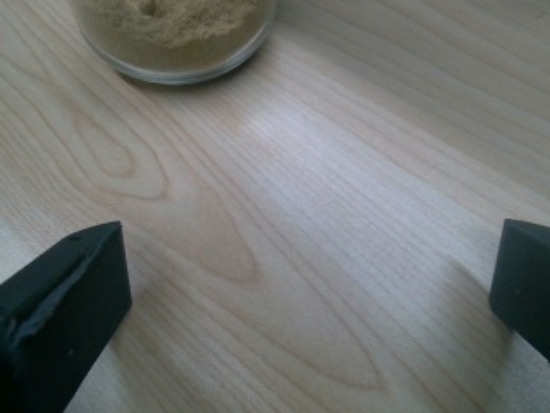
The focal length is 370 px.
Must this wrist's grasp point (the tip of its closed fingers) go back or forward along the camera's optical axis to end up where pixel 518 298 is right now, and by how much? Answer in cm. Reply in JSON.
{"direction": "back", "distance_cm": 3.5}

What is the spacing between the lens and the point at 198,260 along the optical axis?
4.05 inches

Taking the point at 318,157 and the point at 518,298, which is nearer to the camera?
the point at 518,298

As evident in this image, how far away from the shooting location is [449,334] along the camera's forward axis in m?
0.095

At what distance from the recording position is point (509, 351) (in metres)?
0.093

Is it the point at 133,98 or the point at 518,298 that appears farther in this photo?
the point at 133,98

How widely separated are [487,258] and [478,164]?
3.2 cm

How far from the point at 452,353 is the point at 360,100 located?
8.3 centimetres

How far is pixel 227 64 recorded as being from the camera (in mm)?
125

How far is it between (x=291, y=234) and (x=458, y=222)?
0.049m

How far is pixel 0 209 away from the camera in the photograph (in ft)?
0.357

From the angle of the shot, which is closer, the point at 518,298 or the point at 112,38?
the point at 518,298

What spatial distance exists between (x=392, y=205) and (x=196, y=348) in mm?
68

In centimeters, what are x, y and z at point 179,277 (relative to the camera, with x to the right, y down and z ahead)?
(-2.6, 1.9, 10.1)

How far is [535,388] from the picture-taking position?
0.295 ft

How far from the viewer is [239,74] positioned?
0.440 ft

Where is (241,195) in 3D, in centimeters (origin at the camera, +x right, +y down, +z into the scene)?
(-1.0, -0.3, 11.2)

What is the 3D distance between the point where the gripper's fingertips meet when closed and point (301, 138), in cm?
3.0

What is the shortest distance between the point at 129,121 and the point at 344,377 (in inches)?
3.98

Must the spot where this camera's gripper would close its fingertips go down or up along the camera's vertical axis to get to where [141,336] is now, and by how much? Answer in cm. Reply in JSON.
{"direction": "down", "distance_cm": 2.6}

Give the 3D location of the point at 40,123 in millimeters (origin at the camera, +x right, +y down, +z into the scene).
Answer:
(-78, -28, 123)

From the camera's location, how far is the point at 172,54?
0.116m

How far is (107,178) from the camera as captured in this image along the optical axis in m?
0.114

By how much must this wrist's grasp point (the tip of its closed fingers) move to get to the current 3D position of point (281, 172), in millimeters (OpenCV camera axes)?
(-6, -17, 3)
